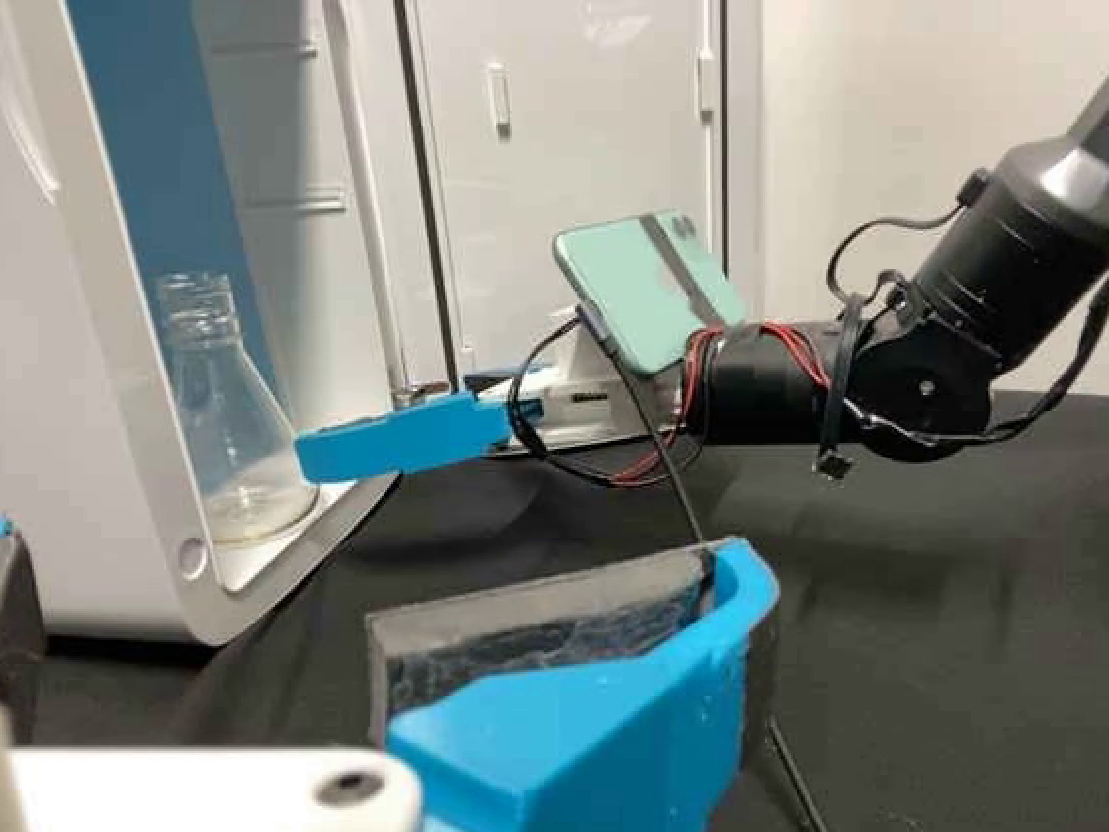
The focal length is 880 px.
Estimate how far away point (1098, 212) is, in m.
0.362
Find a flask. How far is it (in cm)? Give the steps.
Position in the image: (218, 425)
Edge pixels: (203, 272), (268, 535)
Size in pixels = sqrt((268 - 203)^2 + (535 - 272)^2) = 271 px
True size ≈ 14.7 cm
Depth = focal length * true size / size in pixels = 880 * 14.7 / 271 = 47.7 cm
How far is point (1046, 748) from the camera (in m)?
0.348
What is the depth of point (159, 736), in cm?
38.2
